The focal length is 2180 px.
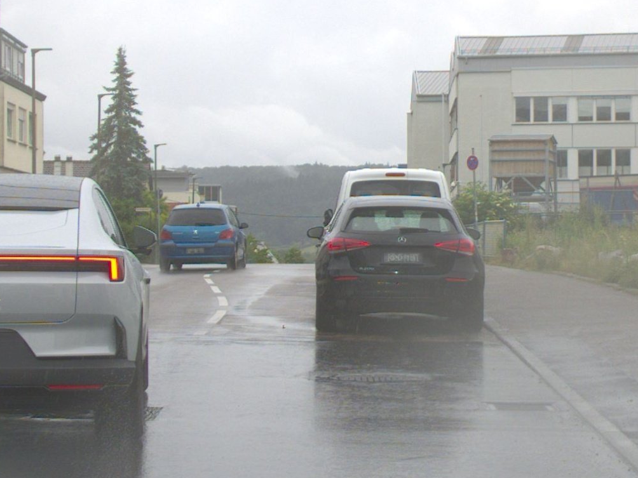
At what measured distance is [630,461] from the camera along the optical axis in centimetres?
1221

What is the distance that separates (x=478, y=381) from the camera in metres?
22.5

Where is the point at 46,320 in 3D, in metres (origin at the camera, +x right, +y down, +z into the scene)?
(-1.42, 0.42, 11.32)

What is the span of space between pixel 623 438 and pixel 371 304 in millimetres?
9283

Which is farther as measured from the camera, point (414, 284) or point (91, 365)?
point (414, 284)

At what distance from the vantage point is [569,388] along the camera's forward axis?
53.6 ft

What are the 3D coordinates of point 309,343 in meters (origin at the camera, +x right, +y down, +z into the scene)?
(-0.11, 1.08, 22.66)

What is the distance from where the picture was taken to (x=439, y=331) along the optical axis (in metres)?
23.5

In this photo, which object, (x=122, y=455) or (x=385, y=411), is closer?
(x=122, y=455)

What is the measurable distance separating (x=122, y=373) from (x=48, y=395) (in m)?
0.43

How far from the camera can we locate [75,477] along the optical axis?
11.4 metres

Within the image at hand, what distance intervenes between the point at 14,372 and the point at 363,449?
1153 centimetres

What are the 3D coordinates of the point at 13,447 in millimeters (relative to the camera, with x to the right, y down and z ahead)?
(-1579, 1073, 11287)

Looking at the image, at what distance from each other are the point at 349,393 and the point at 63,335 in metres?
11.2

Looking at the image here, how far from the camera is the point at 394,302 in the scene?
22.4m

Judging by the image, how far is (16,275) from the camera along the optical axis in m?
11.4

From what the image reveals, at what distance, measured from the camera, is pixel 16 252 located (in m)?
11.4

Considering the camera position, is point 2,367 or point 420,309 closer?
point 2,367

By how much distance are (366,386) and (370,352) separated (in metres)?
0.36

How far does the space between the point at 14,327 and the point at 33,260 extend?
359 mm

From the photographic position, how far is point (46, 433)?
1139 cm
